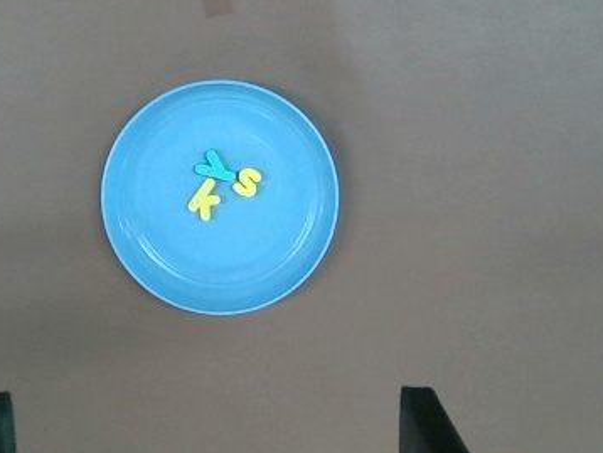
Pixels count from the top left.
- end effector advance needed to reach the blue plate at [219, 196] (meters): 0.40
